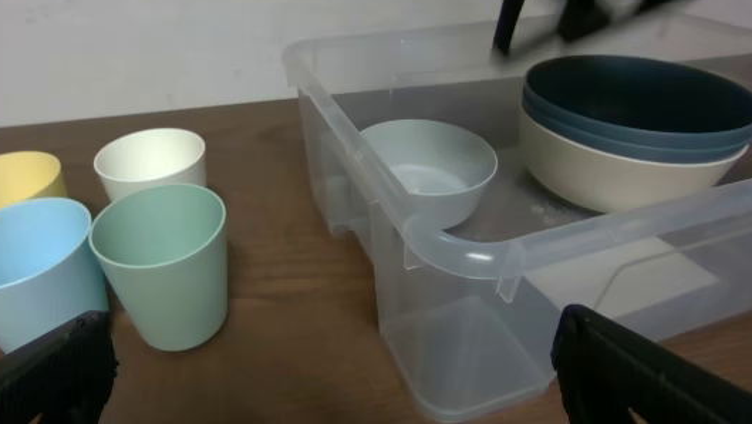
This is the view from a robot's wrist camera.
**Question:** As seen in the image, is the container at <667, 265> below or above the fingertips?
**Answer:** In the image, the container at <667, 265> is above the fingertips.

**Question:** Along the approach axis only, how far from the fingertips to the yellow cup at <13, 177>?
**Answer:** 22.8 centimetres more.

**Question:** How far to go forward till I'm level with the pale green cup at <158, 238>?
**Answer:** It's 18.7 centimetres.

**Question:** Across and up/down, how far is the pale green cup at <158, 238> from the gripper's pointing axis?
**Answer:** Move the gripper 11.1 centimetres to the left and 10.6 centimetres down.

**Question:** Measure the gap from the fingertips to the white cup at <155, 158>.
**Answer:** It's 30.3 centimetres.

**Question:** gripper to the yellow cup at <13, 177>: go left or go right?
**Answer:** From what I can see, left.

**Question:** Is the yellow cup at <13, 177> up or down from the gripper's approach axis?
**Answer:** In the gripper's frame, the vertical direction toward the yellow cup at <13, 177> is down.

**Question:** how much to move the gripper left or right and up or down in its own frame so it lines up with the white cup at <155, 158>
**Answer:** Aligning the claw with the white cup at <155, 158> in the gripper's frame takes 13.3 centimetres to the left and 8.1 centimetres down.

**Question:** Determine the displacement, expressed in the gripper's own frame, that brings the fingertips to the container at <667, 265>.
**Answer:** In the gripper's own frame, the offset from the fingertips to the container at <667, 265> is 16.4 centimetres to the right, 6.5 centimetres down and 10.5 centimetres forward.

